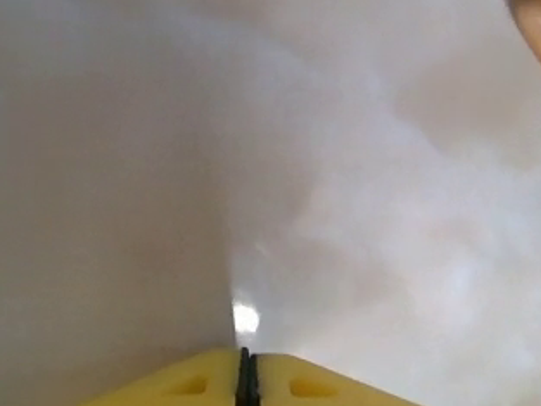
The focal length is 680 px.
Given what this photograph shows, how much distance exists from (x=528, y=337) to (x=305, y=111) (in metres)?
0.075

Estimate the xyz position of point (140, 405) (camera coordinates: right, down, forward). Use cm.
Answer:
(-1.4, 2.2, 7.5)

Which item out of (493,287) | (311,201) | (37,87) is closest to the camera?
(37,87)

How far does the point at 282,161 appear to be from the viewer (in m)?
0.089

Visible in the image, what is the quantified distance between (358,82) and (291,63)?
0.011 meters

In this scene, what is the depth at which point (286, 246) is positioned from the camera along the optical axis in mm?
96

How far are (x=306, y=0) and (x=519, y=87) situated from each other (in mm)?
42

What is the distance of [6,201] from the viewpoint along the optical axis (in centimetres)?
7.4

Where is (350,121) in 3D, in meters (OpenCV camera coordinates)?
(0.011, -0.011, 0.092)

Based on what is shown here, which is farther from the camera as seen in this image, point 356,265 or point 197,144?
point 356,265

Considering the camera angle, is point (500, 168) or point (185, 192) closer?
point (185, 192)

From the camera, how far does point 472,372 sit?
0.130 m

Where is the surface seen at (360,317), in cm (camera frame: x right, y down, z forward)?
(1.4, 1.8, 10.9)

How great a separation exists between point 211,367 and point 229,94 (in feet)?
0.110

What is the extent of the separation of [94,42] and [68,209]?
2.0 centimetres

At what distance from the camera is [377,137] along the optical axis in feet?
0.313

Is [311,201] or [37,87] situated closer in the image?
[37,87]

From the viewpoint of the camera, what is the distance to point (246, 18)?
3.07 inches

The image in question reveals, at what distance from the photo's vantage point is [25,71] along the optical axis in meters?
0.069

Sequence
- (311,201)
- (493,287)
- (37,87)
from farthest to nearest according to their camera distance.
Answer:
(493,287) > (311,201) > (37,87)

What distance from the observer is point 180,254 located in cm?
8.8

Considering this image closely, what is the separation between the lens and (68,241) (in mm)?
79
